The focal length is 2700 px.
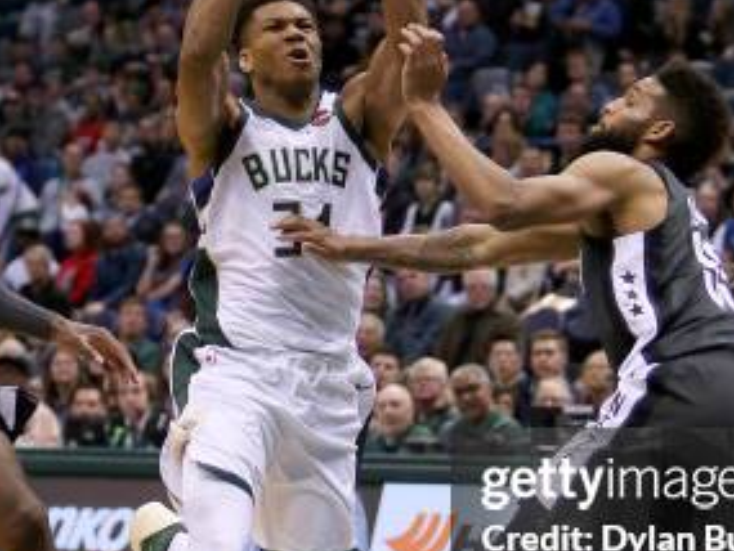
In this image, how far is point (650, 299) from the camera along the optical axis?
23.8 feet

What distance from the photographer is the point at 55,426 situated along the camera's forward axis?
17.7m

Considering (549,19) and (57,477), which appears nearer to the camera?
(57,477)

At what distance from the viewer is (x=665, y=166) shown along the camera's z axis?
751cm

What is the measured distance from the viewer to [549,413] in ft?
49.4

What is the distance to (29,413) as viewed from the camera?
24.8ft

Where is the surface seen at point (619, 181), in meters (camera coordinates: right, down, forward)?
(0.68, -0.25, 7.23)

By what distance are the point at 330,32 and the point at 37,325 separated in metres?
16.3

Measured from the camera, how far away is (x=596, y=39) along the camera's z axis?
21.9m

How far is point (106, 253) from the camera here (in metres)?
20.8

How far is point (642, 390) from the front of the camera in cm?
717

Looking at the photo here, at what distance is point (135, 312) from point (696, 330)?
11.5 metres

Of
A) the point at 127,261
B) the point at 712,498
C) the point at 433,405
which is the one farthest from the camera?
the point at 127,261

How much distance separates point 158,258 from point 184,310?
3.80 ft

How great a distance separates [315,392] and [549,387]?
24.3 ft

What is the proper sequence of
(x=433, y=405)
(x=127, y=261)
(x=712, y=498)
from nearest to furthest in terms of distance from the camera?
1. (x=712, y=498)
2. (x=433, y=405)
3. (x=127, y=261)

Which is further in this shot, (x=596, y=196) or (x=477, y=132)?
(x=477, y=132)

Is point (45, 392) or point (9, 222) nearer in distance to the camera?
point (45, 392)

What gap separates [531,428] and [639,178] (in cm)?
797

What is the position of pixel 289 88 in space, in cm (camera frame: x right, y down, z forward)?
(-23, -55, 800)

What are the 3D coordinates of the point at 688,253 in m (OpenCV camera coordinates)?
(0.87, -0.06, 7.31)

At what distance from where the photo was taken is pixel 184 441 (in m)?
7.72

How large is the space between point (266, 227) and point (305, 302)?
9.7 inches
